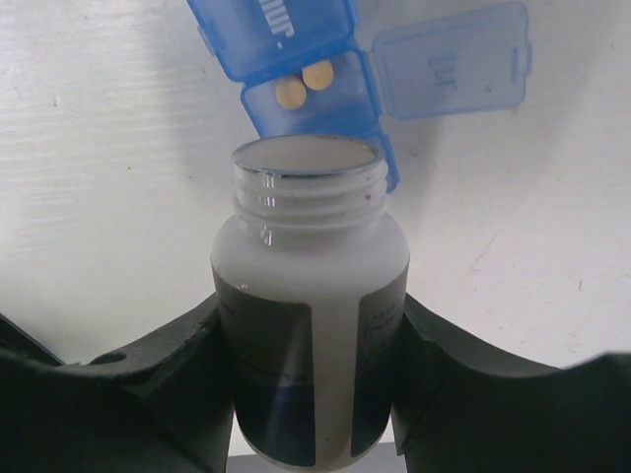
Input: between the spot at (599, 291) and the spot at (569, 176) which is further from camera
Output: The more distant is the spot at (599, 291).
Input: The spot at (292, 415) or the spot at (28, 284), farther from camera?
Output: The spot at (28, 284) is more distant.
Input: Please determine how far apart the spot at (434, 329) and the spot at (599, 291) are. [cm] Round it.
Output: roughly 20 centimetres
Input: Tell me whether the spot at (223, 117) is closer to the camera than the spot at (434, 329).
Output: No.
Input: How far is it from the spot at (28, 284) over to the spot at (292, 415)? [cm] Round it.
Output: Looks like 18 centimetres.
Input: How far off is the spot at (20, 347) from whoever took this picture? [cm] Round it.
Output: The spot at (20, 347) sits about 24 centimetres away.
